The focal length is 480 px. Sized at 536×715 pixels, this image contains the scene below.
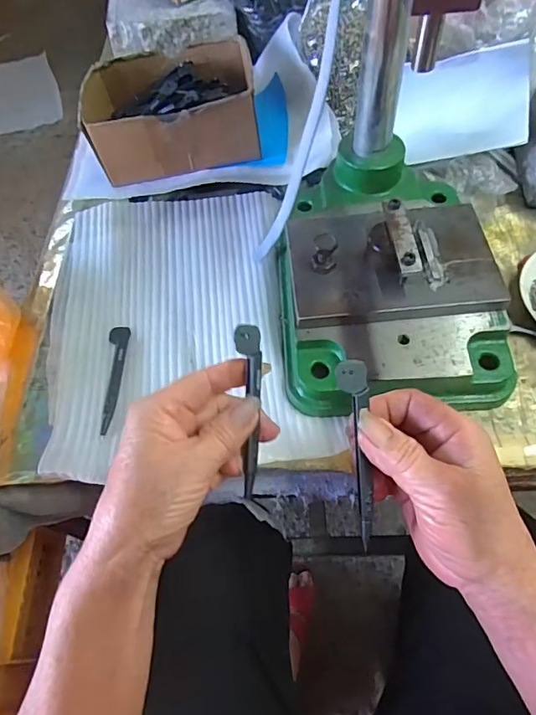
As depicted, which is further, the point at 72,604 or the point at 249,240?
the point at 249,240

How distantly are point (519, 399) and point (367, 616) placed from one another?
580 millimetres

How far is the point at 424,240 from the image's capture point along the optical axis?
14.31 inches

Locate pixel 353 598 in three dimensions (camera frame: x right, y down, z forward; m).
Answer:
(0.140, 0.394, 0.791)

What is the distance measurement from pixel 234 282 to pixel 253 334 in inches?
5.91

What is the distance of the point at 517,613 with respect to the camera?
0.230m

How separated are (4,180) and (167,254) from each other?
105.4cm

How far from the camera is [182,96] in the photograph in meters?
0.462

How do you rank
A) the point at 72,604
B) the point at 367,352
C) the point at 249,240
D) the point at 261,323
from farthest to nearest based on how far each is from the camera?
1. the point at 249,240
2. the point at 261,323
3. the point at 367,352
4. the point at 72,604

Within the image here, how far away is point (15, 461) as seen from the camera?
1.153ft

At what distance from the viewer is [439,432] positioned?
9.88 inches

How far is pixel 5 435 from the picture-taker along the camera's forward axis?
0.365 metres

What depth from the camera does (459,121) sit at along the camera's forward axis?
450 millimetres

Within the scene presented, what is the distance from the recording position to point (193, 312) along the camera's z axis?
1.343ft

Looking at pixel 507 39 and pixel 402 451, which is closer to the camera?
pixel 402 451

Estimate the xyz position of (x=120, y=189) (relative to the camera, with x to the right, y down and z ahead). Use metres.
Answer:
(-0.147, -0.167, 0.482)

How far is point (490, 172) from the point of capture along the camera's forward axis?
1.431ft

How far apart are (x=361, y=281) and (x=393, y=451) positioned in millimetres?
150

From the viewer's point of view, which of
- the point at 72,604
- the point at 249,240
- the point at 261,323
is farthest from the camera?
the point at 249,240

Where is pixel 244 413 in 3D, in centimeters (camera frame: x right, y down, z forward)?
(-1.3, 3.1, 26.9)

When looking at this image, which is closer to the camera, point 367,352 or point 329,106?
point 367,352

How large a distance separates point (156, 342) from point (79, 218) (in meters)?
0.167

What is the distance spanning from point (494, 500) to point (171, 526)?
0.157m
